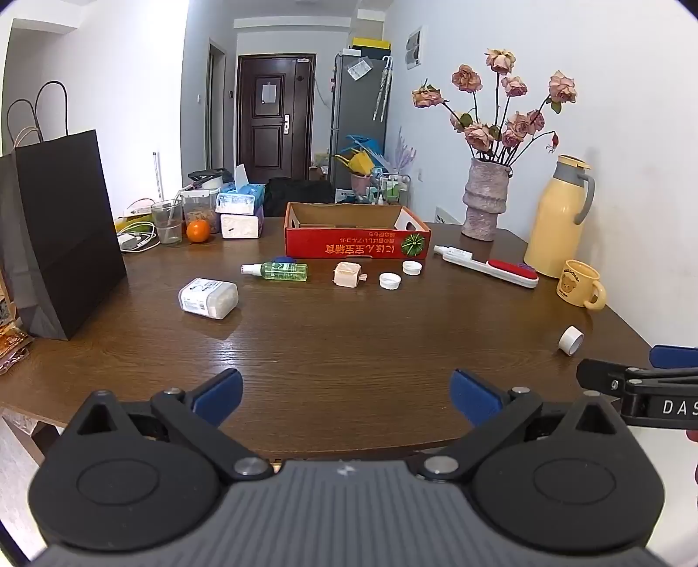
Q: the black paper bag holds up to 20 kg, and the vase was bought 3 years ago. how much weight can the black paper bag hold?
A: the black paper bag can hold up to 20 kg.
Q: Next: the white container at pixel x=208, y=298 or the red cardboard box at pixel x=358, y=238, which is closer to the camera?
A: The white container
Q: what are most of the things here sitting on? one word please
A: table
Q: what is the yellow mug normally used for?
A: it's normally used for drinking things like coffee or tea.
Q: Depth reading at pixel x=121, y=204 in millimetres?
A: 2620 mm
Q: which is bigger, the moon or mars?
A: mars is bigger than the moon.
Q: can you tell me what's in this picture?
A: a robot gripper with blue pads is in front of a dark wooden table holding a red box, a vase of pink flowers, a yellow jug, a mug and other small items.
